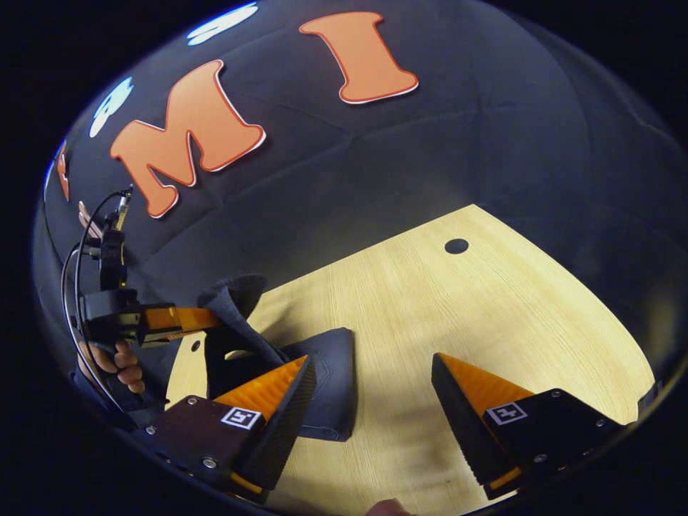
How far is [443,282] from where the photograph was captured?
408 mm

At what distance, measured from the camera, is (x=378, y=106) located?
35.3 centimetres

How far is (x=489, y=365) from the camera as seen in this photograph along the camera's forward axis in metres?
0.23

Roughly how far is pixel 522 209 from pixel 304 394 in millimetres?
730

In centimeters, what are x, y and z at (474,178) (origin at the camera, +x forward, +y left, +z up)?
(50.8, -34.0, 24.5)

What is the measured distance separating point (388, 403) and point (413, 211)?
49.1cm

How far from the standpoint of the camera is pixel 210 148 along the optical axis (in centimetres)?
35.1

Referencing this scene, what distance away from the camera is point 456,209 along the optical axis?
0.58 m

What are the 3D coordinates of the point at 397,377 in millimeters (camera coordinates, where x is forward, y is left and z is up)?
(288, -74, -199)

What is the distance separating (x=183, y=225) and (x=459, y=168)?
2.294 ft

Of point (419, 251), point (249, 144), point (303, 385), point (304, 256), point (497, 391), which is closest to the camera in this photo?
point (497, 391)

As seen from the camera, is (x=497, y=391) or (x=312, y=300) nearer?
(x=497, y=391)

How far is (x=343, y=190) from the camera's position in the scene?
1.579 feet

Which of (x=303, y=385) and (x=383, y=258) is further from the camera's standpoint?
(x=383, y=258)

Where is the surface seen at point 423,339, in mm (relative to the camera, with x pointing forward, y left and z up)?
(323, -123, -145)

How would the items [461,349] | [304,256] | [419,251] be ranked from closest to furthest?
[461,349] < [419,251] < [304,256]

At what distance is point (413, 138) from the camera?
0.41 meters

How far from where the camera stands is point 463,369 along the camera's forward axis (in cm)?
10.7

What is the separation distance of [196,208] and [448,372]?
1.840ft

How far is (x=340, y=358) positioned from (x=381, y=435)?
0.16 m

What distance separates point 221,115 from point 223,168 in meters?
0.13

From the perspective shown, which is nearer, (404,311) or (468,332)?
(468,332)

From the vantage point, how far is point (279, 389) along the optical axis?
103mm
